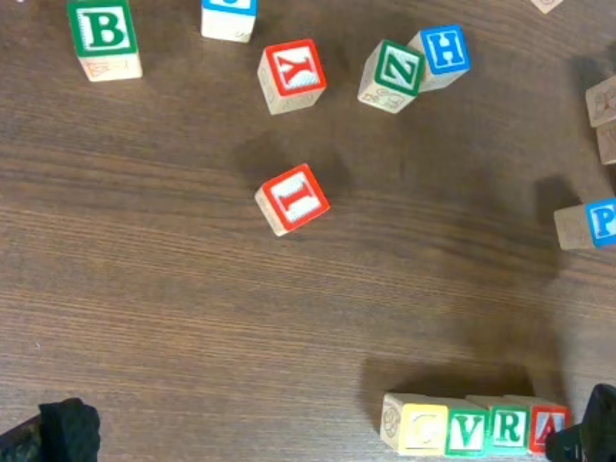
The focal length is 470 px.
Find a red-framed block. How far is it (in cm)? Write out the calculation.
Location: (292, 200)
Opposite edges: (265, 214), (318, 185)
Apparent size = sqrt((318 - 265)^2 + (214 - 185)^2) = 60 px
Physical size ≈ 3.5 cm
Distance from the camera = focal length * physical size / apparent size = 470 * 3.5 / 60 = 27.4 cm
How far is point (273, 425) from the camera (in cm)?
28.4
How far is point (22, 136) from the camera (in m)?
0.255
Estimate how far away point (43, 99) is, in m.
0.259
